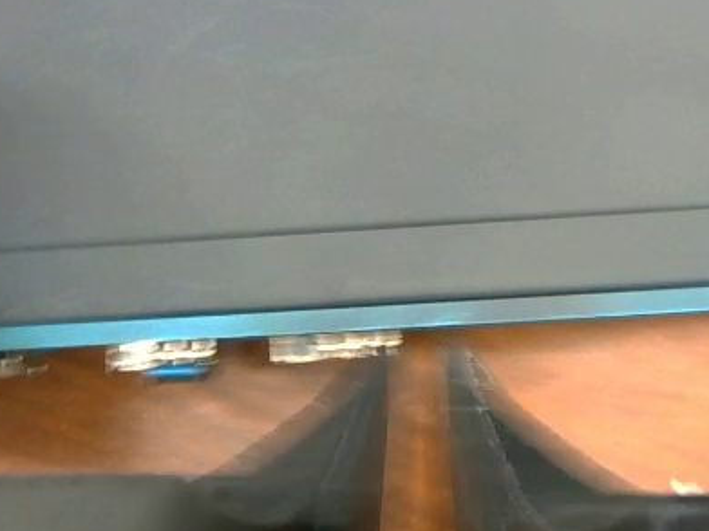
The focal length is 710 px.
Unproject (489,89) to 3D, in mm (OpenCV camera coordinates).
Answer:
(28, -37, 148)

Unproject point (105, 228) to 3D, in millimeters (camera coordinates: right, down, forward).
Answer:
(-52, -8, 154)

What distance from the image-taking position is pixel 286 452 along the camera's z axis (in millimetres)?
90

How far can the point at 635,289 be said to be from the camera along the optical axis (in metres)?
0.137

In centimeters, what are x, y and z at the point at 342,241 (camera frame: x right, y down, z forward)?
(-0.2, -0.5, 14.7)

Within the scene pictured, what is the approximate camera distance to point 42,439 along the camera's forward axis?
0.194 meters

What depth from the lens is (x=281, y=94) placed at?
0.154 m

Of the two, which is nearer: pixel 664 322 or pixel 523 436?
pixel 523 436

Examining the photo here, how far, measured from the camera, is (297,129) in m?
0.152

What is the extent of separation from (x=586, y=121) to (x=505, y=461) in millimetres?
86

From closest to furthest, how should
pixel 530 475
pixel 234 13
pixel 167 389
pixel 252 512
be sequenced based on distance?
pixel 252 512 < pixel 530 475 < pixel 234 13 < pixel 167 389

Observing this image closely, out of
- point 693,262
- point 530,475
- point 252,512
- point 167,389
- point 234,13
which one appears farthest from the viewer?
point 167,389

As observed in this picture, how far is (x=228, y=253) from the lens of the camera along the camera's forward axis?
0.150m

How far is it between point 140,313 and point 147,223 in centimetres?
1.9

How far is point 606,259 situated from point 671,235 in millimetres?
14

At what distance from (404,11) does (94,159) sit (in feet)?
0.241

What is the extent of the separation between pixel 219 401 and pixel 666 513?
0.167 m

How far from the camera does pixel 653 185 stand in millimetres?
140

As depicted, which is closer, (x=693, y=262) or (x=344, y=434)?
(x=344, y=434)

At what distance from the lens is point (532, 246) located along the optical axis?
14.1 centimetres

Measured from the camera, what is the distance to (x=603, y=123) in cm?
14.3

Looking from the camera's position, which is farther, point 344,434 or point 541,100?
point 541,100

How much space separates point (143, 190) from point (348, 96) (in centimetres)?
4.7
